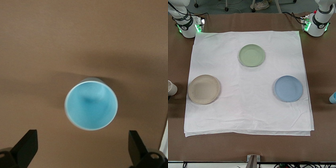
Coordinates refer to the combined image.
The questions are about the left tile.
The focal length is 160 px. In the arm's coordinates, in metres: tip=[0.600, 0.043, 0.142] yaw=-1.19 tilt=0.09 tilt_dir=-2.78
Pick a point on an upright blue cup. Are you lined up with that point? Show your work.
Upright blue cup: at (91, 105)
Spot straight below the gripper: (87, 98)
Offset right in the picture ≈ 0.008 m
Offset up in the picture ≈ -0.013 m
Picture right, in the arm's axes = (cos(yaw), sin(yaw)) = (cos(-1.19), sin(-1.19)) = (0.372, -0.928)
Picture up, in the arm's axes = (-sin(yaw), cos(yaw)) = (0.928, 0.372)
Move = offset right * picture right + offset up * picture up = 0.008 * (0.372, -0.928) + (-0.013) * (0.928, 0.372) = (-0.009, -0.012) m
Goal = tip + move = (0.600, 0.043) + (-0.009, -0.012) = (0.591, 0.031) m
Distance to move = sqrt((-0.009)^2 + (-0.012)^2) = 0.015 m
Lined up (within 0.02 m)? 0.015 < 0.02, so yes
